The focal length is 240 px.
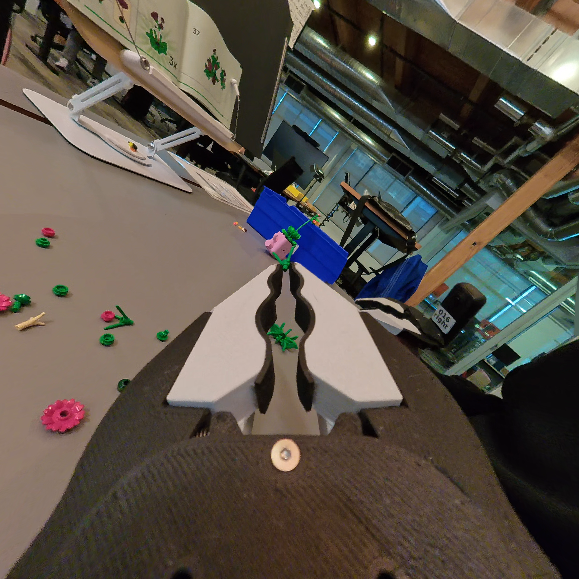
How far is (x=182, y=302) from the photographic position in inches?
9.27

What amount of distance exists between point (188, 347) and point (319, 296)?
5.5 cm

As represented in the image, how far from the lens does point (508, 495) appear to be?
9.00 inches

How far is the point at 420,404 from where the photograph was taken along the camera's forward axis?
0.064m

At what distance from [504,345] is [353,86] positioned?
5.267 meters

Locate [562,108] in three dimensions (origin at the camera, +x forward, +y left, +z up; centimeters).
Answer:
(195.5, -219.5, 145.7)

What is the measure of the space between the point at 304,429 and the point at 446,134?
5306 millimetres

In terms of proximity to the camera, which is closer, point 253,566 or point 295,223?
point 253,566

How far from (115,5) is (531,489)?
641 mm

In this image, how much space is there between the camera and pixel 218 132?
44.3cm

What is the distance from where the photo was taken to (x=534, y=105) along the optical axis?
2.085 metres

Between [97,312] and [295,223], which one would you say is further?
[295,223]

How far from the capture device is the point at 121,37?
27.6 cm

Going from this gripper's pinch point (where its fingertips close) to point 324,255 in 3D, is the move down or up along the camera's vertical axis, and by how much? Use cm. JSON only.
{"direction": "up", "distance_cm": 7.0}

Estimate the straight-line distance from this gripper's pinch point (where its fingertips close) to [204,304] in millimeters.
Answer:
140

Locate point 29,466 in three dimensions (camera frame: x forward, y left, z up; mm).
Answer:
(98, 105, -71)

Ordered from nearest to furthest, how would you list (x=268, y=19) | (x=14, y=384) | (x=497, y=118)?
(x=14, y=384), (x=268, y=19), (x=497, y=118)

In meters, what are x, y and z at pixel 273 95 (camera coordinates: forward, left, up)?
(0.562, 0.036, 0.448)

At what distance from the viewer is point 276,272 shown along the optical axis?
12.2 centimetres

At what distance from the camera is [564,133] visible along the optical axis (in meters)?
2.310

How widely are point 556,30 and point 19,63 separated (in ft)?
15.118

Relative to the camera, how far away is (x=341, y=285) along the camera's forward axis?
2.620 metres

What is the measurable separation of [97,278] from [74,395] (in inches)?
3.91

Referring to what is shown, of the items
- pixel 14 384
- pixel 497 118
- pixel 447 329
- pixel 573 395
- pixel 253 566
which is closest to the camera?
pixel 253 566

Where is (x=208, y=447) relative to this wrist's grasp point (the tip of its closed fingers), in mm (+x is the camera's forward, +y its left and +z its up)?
(-101, 17, -48)

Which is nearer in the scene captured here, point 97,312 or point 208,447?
point 208,447

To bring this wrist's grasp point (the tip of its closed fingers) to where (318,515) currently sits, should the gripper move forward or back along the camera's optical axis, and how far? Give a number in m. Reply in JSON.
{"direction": "back", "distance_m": 0.110}
